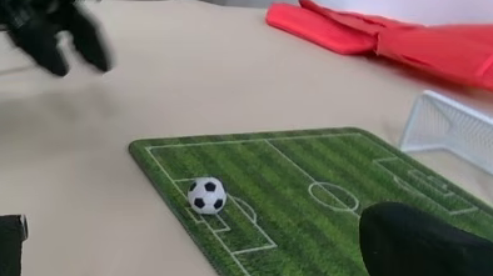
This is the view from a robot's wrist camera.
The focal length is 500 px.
> In the real world, how wide is the tiny soccer ball?
a) 4.3 cm b) 2.2 cm c) 1.1 cm
b
> How far is the tiny soccer ball from where the picture was taken?
a) 13.6 cm b) 28.8 cm
b
